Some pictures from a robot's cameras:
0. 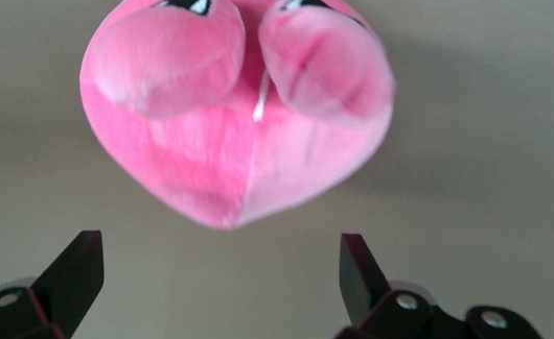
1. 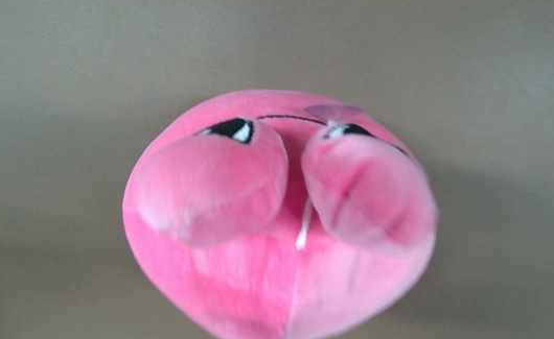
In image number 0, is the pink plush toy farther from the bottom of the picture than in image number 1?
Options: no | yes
yes
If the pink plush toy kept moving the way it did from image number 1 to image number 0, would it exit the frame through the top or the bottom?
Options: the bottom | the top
the top
